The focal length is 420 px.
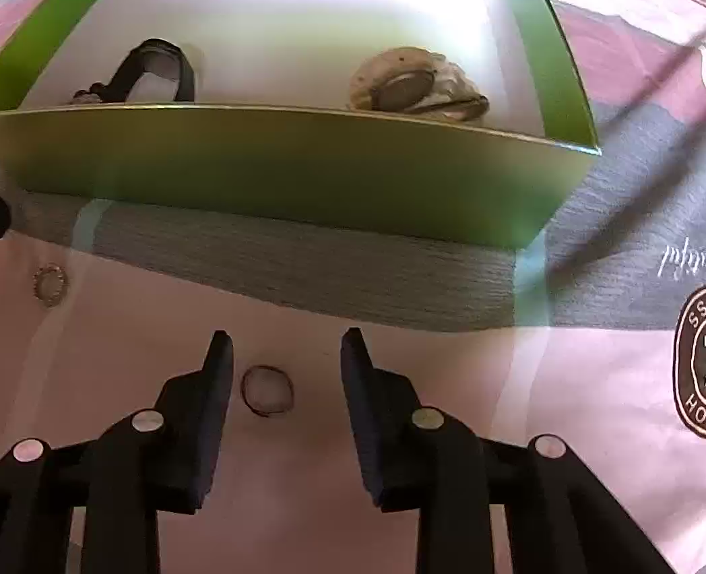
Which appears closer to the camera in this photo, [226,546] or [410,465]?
[410,465]

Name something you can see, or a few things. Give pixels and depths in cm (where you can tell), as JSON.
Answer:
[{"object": "green box", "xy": [283, 176], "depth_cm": 14.5}, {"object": "thin dark ring", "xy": [268, 391]}, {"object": "pink bedsheet", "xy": [432, 371], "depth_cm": 15.8}]

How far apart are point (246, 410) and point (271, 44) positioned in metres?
0.21

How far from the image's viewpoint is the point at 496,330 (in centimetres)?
16.4

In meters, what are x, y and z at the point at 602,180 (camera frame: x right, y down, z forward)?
(0.136, -0.051, 0.189)

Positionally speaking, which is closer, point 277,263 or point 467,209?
point 467,209

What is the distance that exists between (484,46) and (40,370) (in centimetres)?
30.8

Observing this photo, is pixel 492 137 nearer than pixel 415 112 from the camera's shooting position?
Yes

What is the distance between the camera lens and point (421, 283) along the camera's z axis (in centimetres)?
17.0

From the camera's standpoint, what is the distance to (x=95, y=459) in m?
0.06

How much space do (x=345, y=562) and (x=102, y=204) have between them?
0.651 ft

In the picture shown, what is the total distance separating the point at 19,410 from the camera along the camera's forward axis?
14.3 cm

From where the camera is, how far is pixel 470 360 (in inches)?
6.28

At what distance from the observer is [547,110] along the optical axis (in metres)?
0.15

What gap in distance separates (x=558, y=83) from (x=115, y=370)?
0.713 feet

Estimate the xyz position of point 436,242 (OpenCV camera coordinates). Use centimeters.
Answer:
(3.6, -1.8, 17.6)

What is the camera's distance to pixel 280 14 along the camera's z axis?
9.13 inches

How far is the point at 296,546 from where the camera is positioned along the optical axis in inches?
5.28
